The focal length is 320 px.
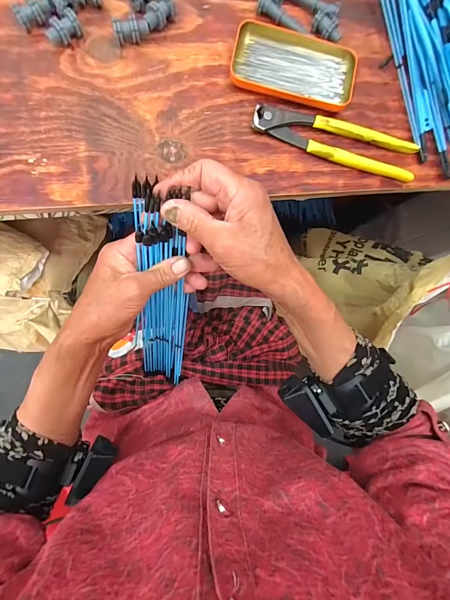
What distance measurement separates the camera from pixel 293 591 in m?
0.17

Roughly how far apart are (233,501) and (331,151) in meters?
0.37

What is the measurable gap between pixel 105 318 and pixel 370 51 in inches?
18.26

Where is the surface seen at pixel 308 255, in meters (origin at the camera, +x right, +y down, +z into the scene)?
(0.239, -0.127, 0.902)

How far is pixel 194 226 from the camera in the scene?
0.840ft

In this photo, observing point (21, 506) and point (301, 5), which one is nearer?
point (21, 506)

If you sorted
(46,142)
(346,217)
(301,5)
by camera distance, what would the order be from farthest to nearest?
(346,217) → (301,5) → (46,142)

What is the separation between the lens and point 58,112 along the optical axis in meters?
0.35

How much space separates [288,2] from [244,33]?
0.08m

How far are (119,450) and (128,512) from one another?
19.1cm

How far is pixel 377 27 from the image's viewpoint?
0.41 meters

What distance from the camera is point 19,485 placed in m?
0.30

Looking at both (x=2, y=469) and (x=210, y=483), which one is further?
(x=2, y=469)

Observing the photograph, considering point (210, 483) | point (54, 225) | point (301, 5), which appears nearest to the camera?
point (210, 483)

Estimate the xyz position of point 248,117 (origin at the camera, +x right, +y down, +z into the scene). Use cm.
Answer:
(2.8, -21.7, 37.7)

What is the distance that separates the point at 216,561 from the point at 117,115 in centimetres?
41.9

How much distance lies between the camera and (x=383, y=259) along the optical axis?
772 millimetres

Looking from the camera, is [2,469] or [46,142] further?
[46,142]

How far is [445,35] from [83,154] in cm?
46.1

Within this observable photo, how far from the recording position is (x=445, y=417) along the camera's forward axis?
97.5 centimetres

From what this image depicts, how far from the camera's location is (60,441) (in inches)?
12.27

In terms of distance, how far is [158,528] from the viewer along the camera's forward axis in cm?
21.8

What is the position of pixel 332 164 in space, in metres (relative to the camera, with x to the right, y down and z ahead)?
(0.130, -0.164, 0.382)
